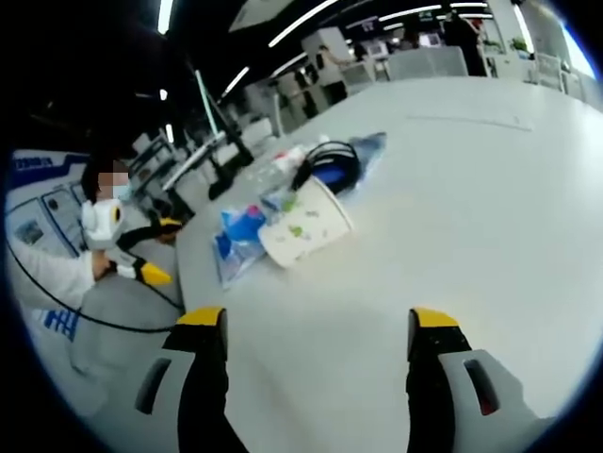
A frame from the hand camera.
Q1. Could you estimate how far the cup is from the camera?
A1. 17.9 cm.

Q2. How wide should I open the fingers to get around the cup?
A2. 5.1 cm.

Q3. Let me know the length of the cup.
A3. 8.2 cm.

